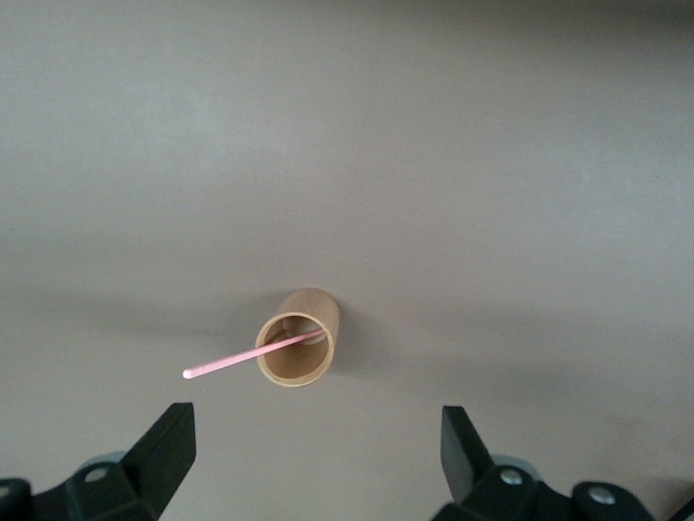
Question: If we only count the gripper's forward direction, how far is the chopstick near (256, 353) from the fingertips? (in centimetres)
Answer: 25.0 centimetres

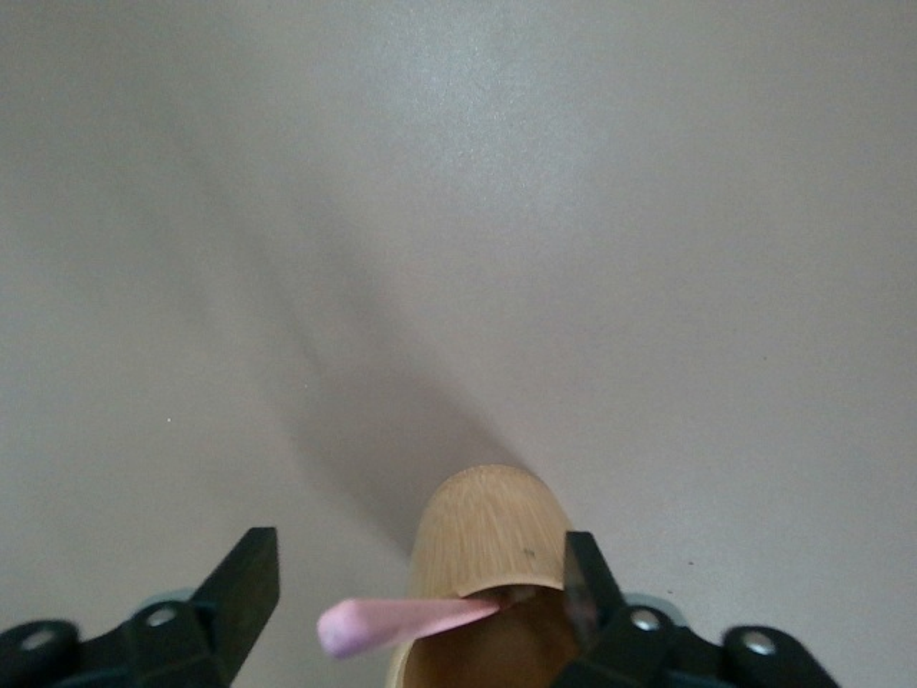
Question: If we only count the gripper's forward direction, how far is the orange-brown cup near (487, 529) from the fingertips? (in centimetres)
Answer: 4.1 centimetres

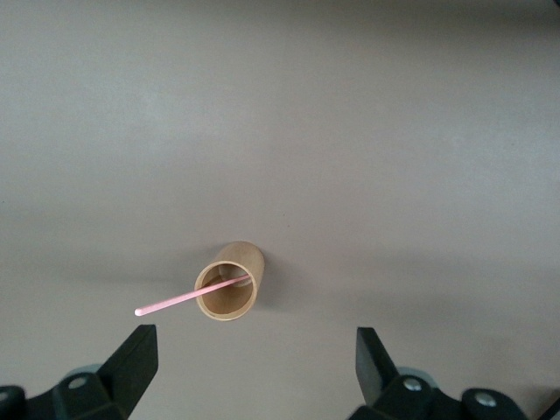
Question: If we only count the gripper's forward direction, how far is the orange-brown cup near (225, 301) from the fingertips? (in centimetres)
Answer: 31.4 centimetres

